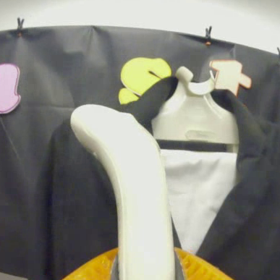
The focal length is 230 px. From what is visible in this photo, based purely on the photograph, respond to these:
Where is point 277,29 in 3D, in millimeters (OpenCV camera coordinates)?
(751, -732, 992)

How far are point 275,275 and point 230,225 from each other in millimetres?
136

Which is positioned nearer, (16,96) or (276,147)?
(276,147)

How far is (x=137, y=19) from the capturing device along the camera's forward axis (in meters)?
0.863

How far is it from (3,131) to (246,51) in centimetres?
106.4

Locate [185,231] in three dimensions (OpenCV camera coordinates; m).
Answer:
(0.056, 0.129, 0.266)

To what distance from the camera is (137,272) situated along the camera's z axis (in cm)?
9.3

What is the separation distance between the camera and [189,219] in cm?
27.2

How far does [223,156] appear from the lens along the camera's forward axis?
0.302 metres

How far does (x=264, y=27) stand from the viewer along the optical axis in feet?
3.220

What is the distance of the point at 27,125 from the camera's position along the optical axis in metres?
0.698

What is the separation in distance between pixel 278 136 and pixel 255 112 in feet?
2.087

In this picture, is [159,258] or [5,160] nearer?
[159,258]

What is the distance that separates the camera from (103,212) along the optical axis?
257 mm

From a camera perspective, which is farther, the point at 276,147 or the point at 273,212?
the point at 276,147

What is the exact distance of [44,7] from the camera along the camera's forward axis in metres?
0.799

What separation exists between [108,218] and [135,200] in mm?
156
